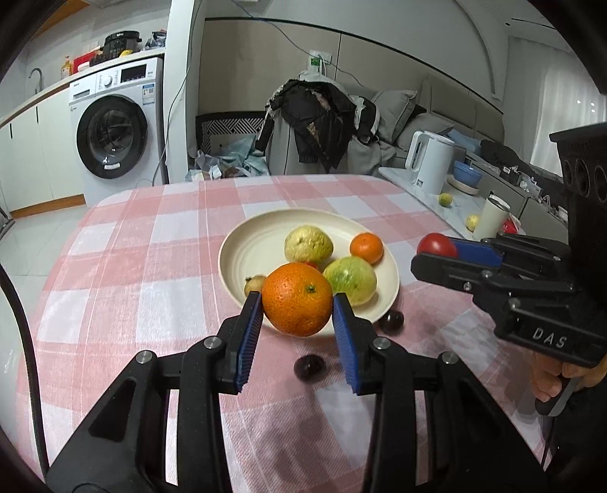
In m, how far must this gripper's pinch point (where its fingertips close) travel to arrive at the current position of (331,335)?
0.083

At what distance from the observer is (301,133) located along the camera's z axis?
96.9cm

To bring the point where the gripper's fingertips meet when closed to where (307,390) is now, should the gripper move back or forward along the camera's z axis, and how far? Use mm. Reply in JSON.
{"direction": "forward", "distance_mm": 28}

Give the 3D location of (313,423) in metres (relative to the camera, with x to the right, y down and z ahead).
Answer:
(0.012, 0.140, 0.135)

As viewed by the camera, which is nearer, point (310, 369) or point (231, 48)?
point (310, 369)

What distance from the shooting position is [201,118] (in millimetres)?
1513

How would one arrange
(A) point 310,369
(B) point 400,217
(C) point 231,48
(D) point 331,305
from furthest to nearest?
(C) point 231,48, (B) point 400,217, (A) point 310,369, (D) point 331,305

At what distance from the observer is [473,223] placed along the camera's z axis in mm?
551

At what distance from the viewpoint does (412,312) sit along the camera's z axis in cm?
23.0

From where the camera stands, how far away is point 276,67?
1453 millimetres

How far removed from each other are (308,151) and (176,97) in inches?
31.36

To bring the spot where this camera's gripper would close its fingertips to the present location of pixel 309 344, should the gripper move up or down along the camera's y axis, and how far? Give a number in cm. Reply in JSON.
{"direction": "down", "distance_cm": 6.1}

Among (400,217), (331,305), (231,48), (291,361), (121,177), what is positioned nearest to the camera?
(331,305)

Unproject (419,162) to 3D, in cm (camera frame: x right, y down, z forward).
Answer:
(46.2, -28.8, 76.8)

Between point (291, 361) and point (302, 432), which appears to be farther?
point (291, 361)

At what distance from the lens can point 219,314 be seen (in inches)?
8.28

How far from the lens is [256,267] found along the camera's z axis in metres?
0.262

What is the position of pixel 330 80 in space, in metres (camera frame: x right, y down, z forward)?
(0.182, -0.883, 1.083)

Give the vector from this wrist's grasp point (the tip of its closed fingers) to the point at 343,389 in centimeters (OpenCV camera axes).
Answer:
(3.7, 9.0, 3.0)

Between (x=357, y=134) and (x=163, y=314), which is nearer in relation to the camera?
(x=163, y=314)

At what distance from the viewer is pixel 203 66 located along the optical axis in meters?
1.302

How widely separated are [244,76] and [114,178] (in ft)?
3.896

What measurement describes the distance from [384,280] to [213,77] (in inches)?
72.81

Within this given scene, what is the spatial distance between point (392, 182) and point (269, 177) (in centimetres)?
55.6

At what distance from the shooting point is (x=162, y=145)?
1.105 metres

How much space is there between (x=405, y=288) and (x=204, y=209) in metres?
0.324

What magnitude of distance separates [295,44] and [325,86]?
852 mm
